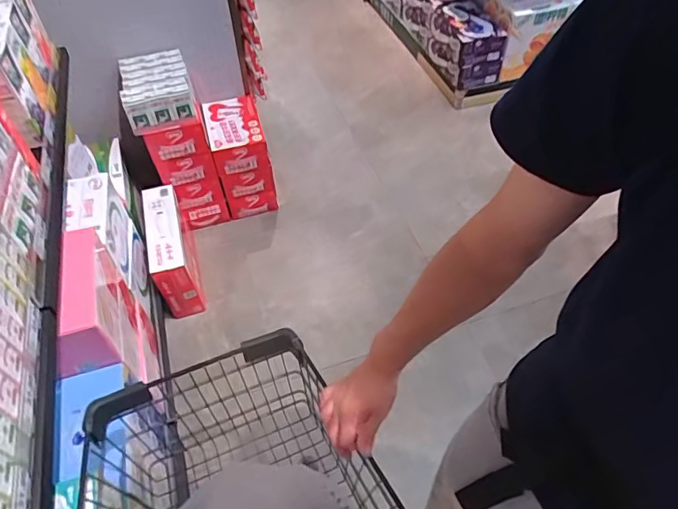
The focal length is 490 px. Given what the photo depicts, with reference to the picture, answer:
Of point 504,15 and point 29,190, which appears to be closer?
point 29,190

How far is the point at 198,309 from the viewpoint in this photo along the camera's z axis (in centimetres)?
162.2

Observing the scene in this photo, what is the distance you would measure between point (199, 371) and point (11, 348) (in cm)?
25.6

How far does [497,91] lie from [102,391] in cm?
204.8

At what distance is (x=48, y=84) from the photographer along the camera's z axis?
1.179m

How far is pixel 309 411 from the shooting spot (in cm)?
93.4

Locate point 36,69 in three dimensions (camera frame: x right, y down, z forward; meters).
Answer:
(-0.697, -0.426, 1.137)

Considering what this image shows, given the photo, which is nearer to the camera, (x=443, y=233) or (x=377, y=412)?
(x=377, y=412)

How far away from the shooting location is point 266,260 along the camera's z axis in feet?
5.808

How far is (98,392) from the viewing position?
1.014 m

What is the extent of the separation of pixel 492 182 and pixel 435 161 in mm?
257

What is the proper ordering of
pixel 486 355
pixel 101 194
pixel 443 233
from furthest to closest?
pixel 443 233 > pixel 486 355 > pixel 101 194

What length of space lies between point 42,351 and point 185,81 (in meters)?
1.073

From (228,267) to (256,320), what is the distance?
25.9cm

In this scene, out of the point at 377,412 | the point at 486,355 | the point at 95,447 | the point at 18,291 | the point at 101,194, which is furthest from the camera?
the point at 486,355

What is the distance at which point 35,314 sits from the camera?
77.4 cm

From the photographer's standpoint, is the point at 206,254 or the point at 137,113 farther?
the point at 206,254

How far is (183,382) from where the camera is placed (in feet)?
2.423

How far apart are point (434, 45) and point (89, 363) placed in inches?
79.61

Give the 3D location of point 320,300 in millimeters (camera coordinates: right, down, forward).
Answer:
(-63, 153, 1653)

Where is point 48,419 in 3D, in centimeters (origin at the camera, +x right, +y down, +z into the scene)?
(-44.3, 25.1, 75.1)

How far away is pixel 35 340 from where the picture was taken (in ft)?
2.468

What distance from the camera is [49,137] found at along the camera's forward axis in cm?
108.0
